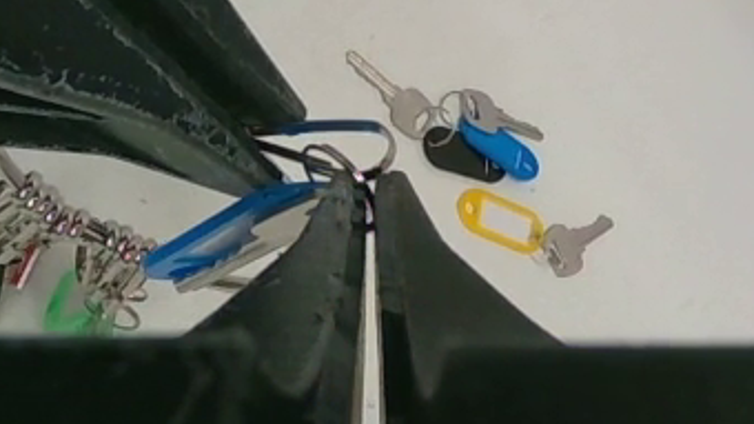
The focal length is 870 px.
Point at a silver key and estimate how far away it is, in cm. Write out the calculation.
Pixel: (411, 109)
Edges: (349, 51), (426, 128)
Span in pixels = √((426 - 349)² + (128 - 51)²) = 109 px
Real span ≈ 5.2 cm
Depth = focal length × real span / span in pixels = 870 × 5.2 / 109 = 41.5 cm
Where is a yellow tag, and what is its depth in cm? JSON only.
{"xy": [471, 205], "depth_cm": 40.9}
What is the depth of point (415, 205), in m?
0.125
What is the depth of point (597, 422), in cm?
3.3
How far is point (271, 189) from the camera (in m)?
0.156
